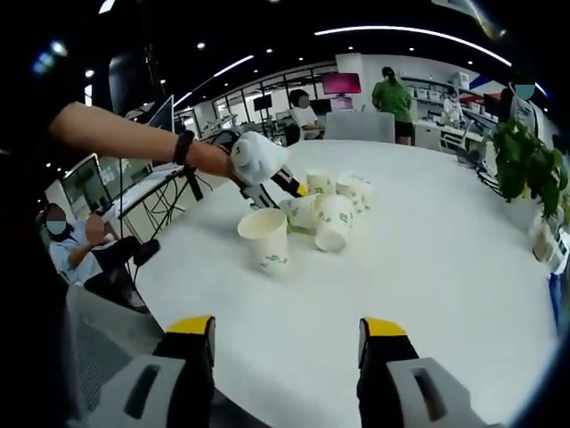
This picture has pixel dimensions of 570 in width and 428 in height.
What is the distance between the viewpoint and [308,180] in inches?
16.15

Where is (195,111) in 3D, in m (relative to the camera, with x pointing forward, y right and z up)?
(4.526, -2.858, 3.693)

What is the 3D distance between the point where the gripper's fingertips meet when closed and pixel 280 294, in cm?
14.5

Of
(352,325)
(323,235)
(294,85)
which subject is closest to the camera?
(352,325)

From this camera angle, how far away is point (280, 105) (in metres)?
4.460

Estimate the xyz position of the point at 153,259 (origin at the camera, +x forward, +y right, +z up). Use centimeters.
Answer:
(39.5, -34.7, -8.0)

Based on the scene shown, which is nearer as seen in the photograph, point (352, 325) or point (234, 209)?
point (352, 325)

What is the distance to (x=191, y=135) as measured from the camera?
25.7 centimetres

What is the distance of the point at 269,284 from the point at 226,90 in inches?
246.23

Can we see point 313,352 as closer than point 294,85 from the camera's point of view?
Yes

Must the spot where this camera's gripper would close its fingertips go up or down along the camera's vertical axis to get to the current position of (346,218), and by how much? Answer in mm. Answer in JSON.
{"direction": "up", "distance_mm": 74}

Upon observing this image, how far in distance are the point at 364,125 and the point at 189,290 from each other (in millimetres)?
1149

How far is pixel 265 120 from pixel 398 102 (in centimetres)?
372.5

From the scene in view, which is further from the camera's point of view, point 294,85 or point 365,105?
point 294,85

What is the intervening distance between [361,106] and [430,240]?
14.639 ft

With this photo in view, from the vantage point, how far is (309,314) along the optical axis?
0.230 meters

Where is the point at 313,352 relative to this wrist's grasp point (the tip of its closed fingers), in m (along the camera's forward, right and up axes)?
(0.058, 0.022, -0.092)

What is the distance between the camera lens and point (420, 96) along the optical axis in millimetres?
2655

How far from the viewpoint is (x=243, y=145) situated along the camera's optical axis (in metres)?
0.220

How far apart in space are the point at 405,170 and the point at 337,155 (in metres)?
0.316

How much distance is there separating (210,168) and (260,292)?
21.6 centimetres

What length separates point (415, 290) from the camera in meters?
0.215

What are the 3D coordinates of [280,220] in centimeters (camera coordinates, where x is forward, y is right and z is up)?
(27.6, -0.9, 1.2)

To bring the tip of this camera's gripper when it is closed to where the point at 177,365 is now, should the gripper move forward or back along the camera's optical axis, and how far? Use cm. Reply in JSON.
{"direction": "back", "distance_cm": 7.5}

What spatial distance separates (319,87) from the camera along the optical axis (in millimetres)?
3891

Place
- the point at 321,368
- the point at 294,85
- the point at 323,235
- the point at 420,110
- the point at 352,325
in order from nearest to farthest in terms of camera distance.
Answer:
the point at 321,368 < the point at 352,325 < the point at 323,235 < the point at 420,110 < the point at 294,85

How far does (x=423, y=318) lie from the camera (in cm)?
17.7
